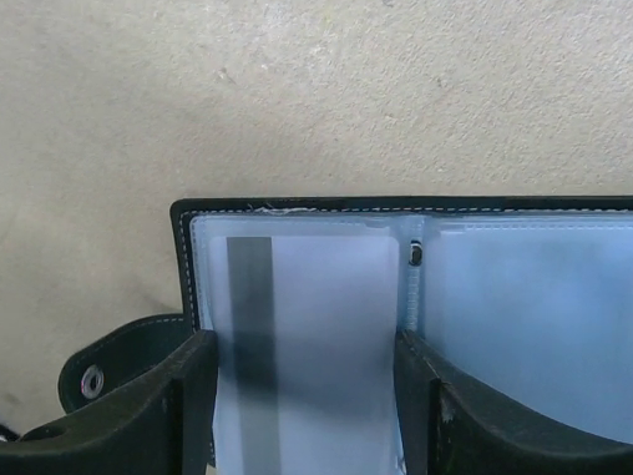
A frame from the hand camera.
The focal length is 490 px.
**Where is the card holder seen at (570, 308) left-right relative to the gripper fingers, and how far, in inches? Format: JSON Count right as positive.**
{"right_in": 2.7}

